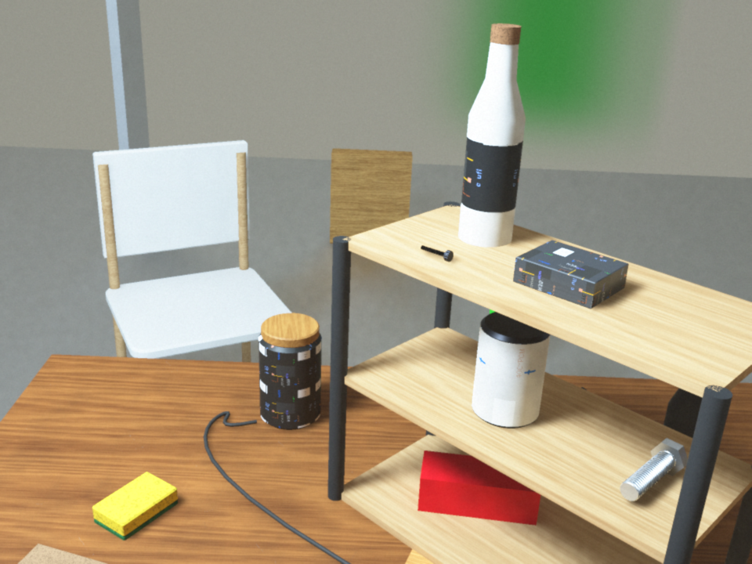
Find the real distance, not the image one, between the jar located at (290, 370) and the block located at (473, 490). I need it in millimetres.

306

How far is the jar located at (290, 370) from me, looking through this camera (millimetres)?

1139

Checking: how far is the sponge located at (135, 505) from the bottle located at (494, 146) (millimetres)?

594

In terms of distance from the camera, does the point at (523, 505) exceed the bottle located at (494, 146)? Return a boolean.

True

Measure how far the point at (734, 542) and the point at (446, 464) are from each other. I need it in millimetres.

334

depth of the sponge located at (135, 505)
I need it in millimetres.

986

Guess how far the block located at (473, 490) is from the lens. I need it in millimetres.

995

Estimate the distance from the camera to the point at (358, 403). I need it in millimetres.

1256

